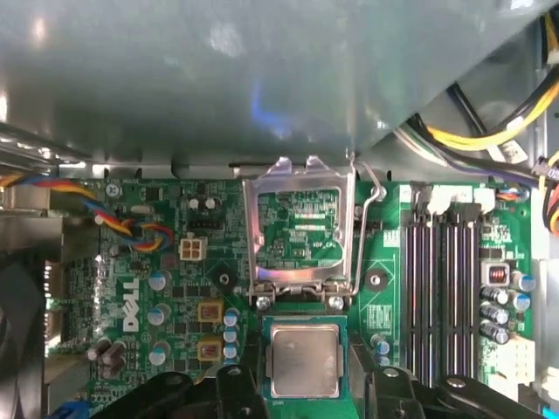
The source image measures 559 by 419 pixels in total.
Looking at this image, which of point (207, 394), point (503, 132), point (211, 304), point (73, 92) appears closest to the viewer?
point (73, 92)

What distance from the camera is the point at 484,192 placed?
15.6 centimetres

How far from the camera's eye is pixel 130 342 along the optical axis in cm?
17.0

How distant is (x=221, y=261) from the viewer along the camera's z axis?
0.171m

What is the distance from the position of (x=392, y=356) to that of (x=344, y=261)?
5.4 cm

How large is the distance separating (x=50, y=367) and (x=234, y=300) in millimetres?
85

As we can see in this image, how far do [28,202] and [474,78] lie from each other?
226 millimetres

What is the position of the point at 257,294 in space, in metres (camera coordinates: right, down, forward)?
(-0.010, 0.038, 0.167)

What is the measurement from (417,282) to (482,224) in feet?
0.149

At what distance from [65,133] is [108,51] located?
76 millimetres

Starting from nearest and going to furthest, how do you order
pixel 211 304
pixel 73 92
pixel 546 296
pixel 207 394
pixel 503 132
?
pixel 73 92 → pixel 207 394 → pixel 503 132 → pixel 211 304 → pixel 546 296

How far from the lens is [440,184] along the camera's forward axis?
17.3 centimetres

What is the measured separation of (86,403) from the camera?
0.168m

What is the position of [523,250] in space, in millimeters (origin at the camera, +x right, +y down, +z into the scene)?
(125, 18, 174)

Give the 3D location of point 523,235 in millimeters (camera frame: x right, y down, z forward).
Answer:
(124, 10, 173)

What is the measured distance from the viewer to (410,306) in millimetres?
168

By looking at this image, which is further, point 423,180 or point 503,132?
point 423,180

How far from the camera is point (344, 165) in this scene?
16.0 cm

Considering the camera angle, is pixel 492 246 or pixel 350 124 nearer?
pixel 350 124

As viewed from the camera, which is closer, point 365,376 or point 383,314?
point 365,376

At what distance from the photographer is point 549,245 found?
17.8cm

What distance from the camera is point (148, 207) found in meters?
0.171

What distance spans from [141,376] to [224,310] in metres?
0.053
